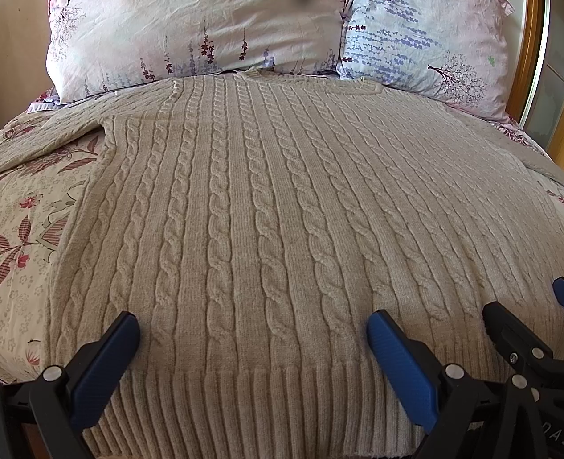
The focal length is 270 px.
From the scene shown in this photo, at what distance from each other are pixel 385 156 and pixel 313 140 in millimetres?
62

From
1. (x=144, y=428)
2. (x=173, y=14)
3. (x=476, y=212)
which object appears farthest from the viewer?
(x=173, y=14)

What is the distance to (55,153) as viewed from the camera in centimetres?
21.9

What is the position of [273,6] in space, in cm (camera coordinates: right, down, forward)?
(-0.2, -34.2, 31.7)

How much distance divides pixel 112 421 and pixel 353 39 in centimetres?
53.9

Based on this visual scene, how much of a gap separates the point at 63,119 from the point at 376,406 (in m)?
0.469

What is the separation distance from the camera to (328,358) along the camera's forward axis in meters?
0.099

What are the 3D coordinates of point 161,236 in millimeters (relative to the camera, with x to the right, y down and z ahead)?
(-64, 3, 138)

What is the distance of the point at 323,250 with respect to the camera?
0.445 ft

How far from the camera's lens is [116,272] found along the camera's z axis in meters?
0.118

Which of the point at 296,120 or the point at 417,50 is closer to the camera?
the point at 296,120

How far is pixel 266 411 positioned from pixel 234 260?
0.071m

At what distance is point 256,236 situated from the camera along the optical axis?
141 millimetres

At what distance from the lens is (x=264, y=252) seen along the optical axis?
13.3 centimetres

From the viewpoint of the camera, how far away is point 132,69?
12.98 inches

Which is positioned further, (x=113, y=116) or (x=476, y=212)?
(x=113, y=116)

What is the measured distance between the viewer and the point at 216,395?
0.087 meters

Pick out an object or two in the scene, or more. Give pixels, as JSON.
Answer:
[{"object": "beige cable-knit sweater", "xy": [256, 215]}]
